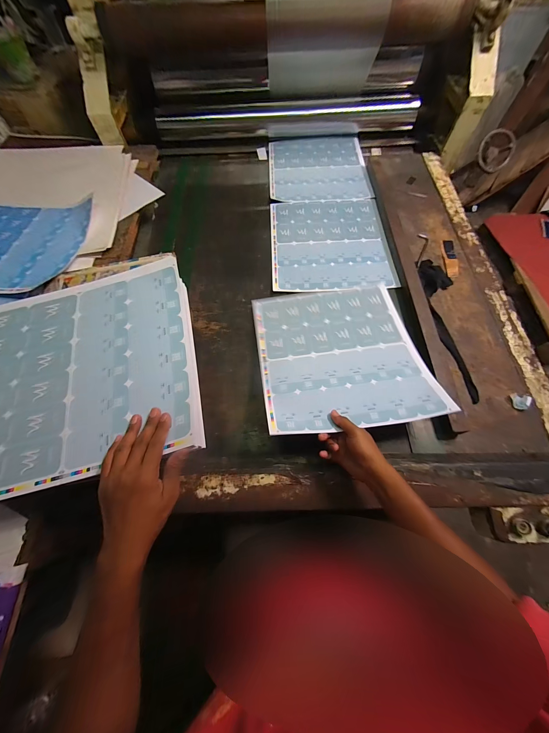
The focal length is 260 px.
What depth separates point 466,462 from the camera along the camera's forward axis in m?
0.538

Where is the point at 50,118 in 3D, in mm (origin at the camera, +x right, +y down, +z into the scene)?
(-846, -936, 983)

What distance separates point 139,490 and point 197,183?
3.534ft

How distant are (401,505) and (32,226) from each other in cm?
115.5

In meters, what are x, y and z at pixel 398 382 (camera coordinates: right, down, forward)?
(0.265, 0.033, 0.555)

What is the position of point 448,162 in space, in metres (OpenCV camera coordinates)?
(0.684, -0.802, 1.022)

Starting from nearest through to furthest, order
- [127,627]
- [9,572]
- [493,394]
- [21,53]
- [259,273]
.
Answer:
[127,627]
[9,572]
[493,394]
[259,273]
[21,53]

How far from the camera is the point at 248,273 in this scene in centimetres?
78.2

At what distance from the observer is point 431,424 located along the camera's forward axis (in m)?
0.579

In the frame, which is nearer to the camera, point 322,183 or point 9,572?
point 9,572

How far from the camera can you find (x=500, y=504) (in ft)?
1.668

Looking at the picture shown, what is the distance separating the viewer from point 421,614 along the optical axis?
433 mm

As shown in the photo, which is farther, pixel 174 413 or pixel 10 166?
pixel 10 166

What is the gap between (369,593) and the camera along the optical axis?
18.99 inches

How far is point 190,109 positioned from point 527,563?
227.1cm

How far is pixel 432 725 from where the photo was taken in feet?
1.181

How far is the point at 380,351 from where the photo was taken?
611mm

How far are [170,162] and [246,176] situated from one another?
343 mm

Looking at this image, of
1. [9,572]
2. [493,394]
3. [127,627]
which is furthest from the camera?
[493,394]

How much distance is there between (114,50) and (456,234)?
1.269 m

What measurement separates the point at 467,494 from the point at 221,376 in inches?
22.74

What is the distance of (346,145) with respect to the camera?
1.039 m

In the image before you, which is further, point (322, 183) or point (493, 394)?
point (322, 183)
